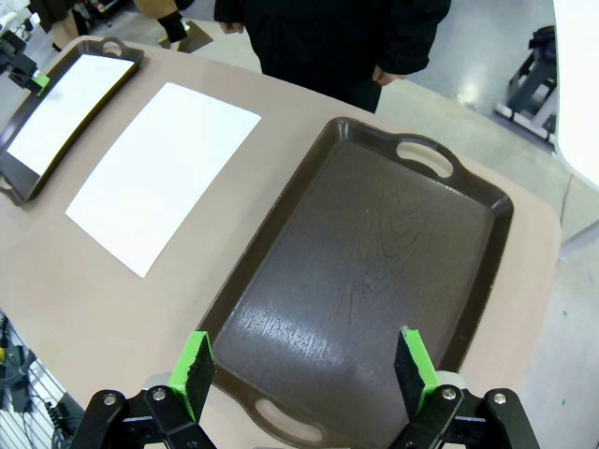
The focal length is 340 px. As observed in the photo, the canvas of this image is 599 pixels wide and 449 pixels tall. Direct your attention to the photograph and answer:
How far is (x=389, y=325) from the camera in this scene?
382 mm

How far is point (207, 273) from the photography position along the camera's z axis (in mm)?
421

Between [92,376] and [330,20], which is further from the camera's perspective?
[330,20]

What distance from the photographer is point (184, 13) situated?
2000 mm

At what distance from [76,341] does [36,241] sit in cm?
20.2

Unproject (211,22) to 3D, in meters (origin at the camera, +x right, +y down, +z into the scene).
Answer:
(-0.614, -1.434, 1.907)

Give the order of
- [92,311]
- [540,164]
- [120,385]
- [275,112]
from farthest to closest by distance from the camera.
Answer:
[540,164] > [275,112] > [92,311] > [120,385]

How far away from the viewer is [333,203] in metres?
0.440

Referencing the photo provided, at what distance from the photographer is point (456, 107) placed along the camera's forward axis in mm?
1661

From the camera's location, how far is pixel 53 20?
1.301 m

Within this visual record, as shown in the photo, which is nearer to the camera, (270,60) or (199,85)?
(199,85)

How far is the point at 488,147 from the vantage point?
1562 mm

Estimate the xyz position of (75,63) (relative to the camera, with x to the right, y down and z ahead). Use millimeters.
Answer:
(-552, -420, 612)

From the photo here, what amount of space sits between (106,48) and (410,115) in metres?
1.461

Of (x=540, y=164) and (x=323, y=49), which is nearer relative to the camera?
(x=323, y=49)

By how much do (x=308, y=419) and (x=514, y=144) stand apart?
182.9cm

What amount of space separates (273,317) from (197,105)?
1.219 feet

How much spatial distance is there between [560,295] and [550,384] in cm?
42.3

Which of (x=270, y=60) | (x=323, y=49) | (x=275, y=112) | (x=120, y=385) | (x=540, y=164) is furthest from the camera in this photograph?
(x=540, y=164)

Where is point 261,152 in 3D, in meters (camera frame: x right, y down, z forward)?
(-0.059, -0.120, 0.479)

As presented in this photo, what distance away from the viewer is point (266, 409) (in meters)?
0.351

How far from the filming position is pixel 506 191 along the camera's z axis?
0.440m

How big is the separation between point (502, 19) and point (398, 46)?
2.484 meters
